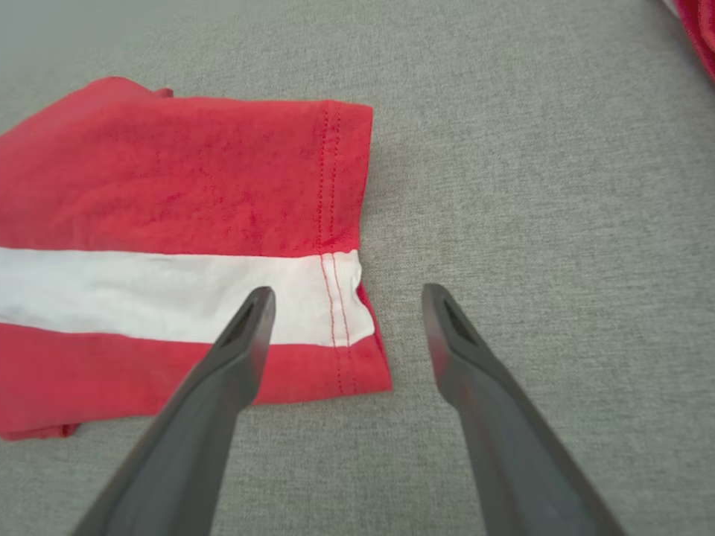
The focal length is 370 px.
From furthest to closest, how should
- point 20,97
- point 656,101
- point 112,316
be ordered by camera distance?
point 20,97 > point 656,101 > point 112,316

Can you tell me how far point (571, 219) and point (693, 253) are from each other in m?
0.04

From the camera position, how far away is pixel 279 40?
0.774ft

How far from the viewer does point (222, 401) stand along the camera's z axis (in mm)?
73

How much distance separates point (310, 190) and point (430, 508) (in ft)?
0.41

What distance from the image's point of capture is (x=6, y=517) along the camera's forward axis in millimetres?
157

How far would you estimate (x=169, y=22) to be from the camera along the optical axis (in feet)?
0.94

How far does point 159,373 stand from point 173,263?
0.144ft

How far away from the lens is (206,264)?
0.14 metres

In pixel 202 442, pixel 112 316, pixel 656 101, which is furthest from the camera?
pixel 656 101

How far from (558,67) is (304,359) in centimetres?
18.2

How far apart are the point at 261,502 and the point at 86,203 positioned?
0.440 ft

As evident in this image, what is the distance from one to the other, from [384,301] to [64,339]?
130mm

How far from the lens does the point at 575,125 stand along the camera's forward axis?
16.7cm

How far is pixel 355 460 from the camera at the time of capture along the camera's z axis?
0.14 meters

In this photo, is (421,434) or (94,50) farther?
(94,50)

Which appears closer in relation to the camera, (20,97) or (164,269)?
(164,269)

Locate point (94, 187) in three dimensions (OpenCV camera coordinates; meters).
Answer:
(-0.103, -0.031, 0.135)

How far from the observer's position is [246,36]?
24.6 centimetres

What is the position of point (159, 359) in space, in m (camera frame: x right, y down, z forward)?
(-0.076, 0.036, 0.137)

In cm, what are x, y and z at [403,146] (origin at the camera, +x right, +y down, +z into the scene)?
(2.2, -5.9, 17.9)

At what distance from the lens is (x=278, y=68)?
0.22 m

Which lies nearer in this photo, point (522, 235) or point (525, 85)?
point (522, 235)
